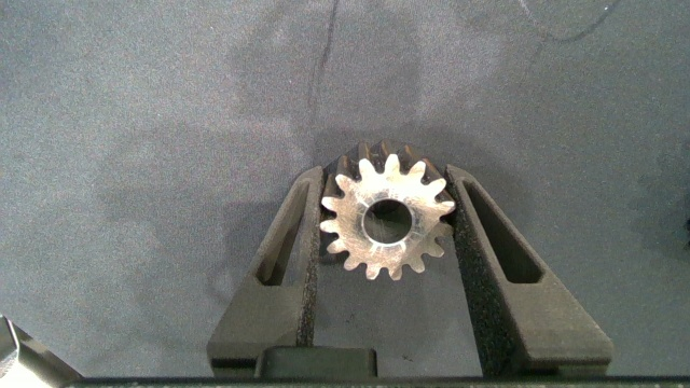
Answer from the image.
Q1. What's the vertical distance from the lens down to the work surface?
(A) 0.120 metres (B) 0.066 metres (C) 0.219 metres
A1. (A)

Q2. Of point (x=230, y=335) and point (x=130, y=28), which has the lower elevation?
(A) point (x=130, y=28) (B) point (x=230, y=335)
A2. (A)

